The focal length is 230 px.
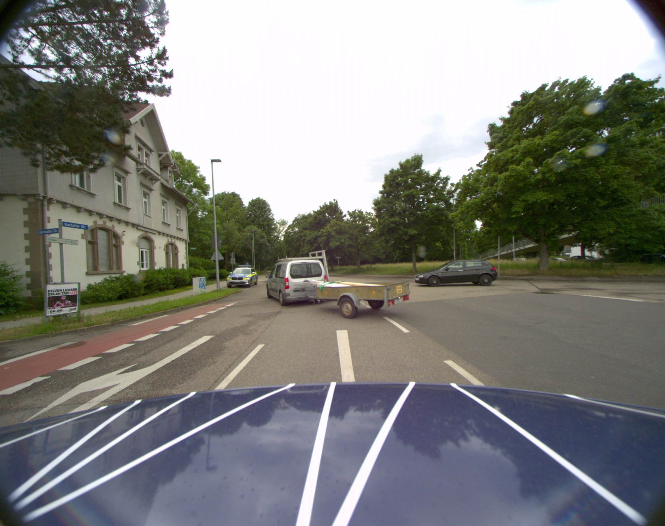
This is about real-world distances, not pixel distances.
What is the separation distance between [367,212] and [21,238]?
3294 cm

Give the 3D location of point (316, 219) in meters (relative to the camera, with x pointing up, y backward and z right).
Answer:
(8.69, -44.42, -3.20)

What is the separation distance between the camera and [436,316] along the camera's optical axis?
6.77 meters

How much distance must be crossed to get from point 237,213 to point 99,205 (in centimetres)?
3009

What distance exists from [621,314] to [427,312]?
4.79 meters

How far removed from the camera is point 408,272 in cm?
2764

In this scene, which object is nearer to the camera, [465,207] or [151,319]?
[151,319]

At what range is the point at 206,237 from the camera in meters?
32.4

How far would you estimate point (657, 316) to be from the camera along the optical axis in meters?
5.80

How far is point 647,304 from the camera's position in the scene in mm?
7088

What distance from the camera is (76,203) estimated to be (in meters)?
11.5

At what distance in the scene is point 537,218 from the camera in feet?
53.7

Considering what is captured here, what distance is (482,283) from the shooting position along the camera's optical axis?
12218 mm

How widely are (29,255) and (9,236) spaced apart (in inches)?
38.9

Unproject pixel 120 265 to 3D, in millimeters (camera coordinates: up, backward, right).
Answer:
(5, -14691, -13419)

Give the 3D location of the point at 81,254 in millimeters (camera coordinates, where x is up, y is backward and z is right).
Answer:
(566, -11846, -12780)

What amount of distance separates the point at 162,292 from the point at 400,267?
2774cm

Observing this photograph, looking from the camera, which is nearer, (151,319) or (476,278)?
(151,319)

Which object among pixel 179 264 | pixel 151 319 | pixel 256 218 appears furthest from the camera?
pixel 256 218

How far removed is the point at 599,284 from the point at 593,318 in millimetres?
11085

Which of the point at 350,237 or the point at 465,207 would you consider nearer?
the point at 465,207

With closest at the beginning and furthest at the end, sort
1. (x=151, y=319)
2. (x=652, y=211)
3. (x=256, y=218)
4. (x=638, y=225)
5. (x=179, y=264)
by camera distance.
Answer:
(x=151, y=319) < (x=638, y=225) < (x=652, y=211) < (x=179, y=264) < (x=256, y=218)

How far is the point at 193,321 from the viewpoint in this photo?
7612 millimetres
